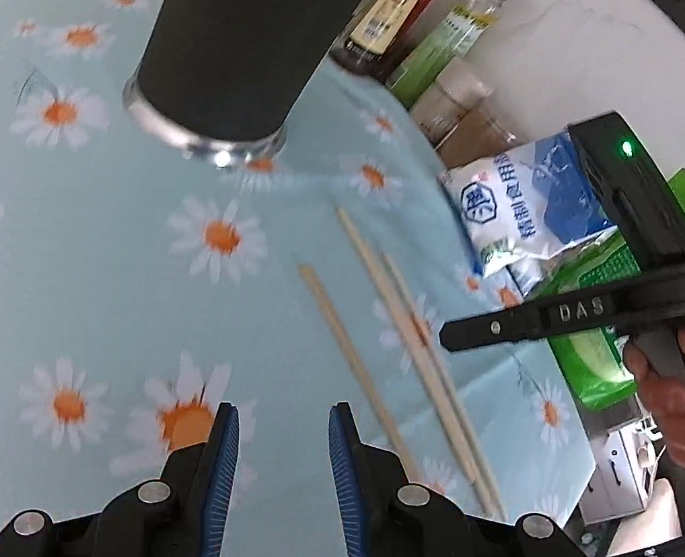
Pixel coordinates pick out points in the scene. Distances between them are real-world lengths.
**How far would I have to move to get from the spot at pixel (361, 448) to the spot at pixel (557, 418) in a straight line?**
Estimated: 29.1 cm.

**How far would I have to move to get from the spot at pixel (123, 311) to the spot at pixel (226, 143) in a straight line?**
Estimated: 12.9 cm.

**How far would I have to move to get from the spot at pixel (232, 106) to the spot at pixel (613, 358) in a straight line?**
Estimated: 36.7 cm.

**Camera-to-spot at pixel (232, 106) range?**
I'd estimate 22.0 cm.

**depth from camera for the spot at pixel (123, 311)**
16.2 cm from the camera.

